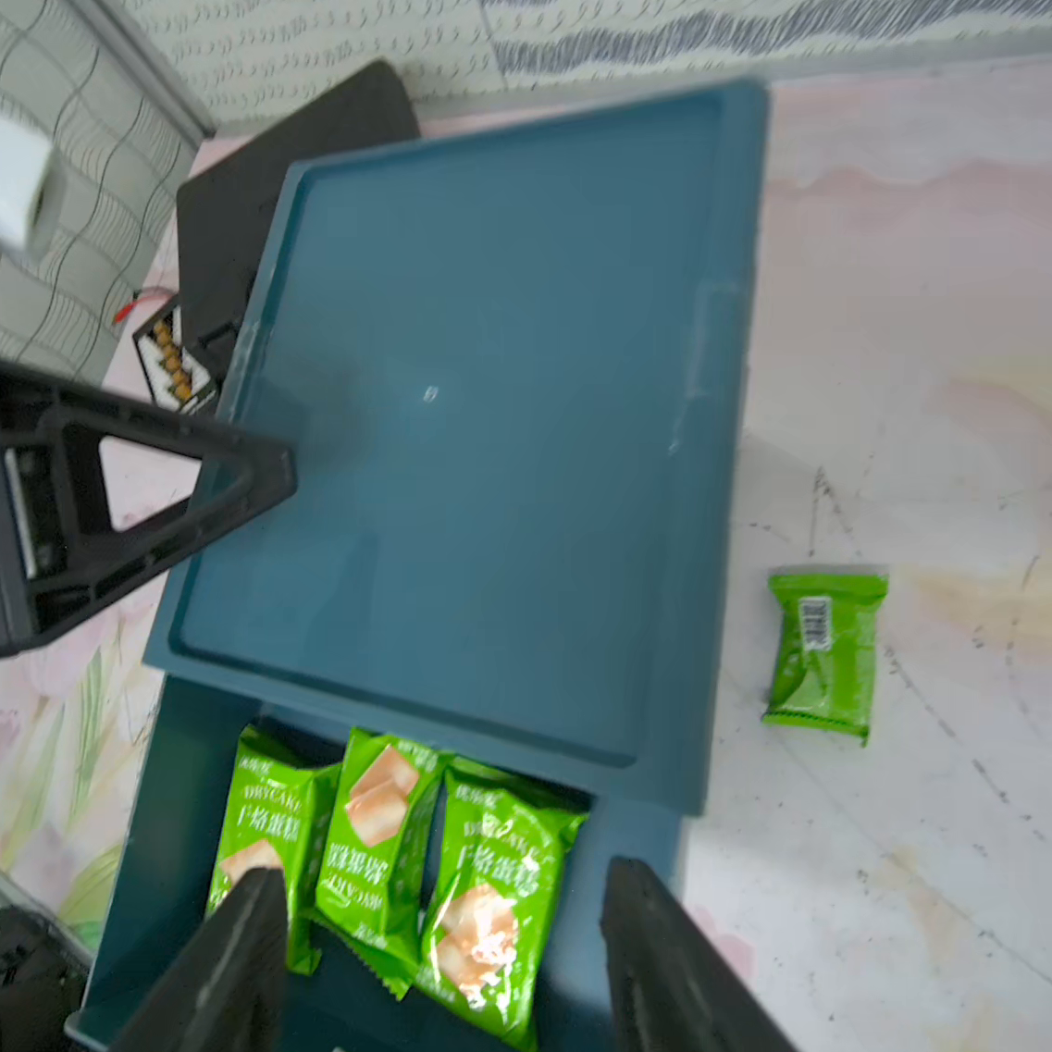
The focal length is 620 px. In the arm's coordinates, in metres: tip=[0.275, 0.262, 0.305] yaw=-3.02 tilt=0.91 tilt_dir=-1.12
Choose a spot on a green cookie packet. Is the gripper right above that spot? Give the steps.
Green cookie packet: pixel (825, 676)
Going straight down, the gripper lands at: (593, 851)
Gap right in the picture ≈ 0.101 m
Gap up in the picture ≈ 0.073 m
Picture right, in the arm's axes = (cos(yaw), sin(yaw)) = (cos(-3.02), sin(-3.02)) = (-0.993, -0.121)
Picture up, in the arm's axes = (-sin(yaw), cos(yaw)) = (0.121, -0.993)
Move = gap right × picture right + gap up × picture up = 0.101 × (-0.993, -0.121) + 0.073 × (0.121, -0.993) = (-0.091, -0.085) m
Target = tip + move = (0.275, 0.262) + (-0.091, -0.085) = (0.184, 0.177) m
Distance to move = √((-0.091)² + (-0.085)²) = 0.125 m
Lined up (within 0.02 m)? 0.125 ≥ 0.02, so no
